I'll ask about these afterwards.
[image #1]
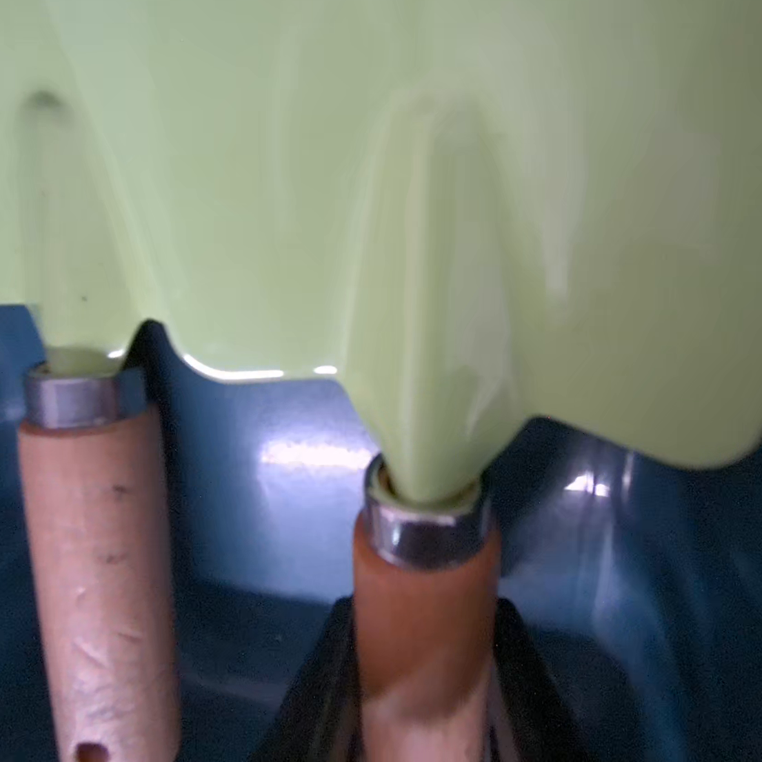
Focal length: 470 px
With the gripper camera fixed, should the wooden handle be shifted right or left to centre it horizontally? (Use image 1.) Right.
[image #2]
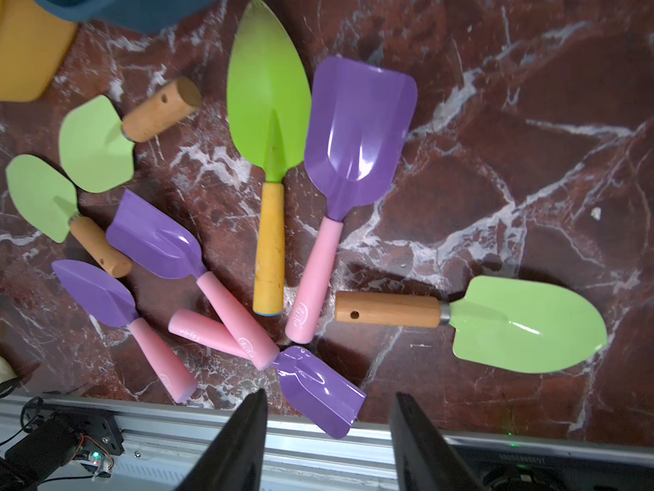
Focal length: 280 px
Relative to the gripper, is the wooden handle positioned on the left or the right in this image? Left.
